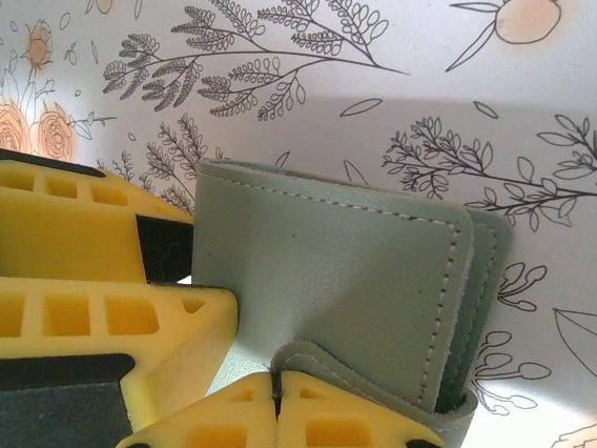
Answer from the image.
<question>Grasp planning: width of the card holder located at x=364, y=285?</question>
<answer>4.1 centimetres.</answer>
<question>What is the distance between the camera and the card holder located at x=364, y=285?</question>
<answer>8.2 centimetres.</answer>
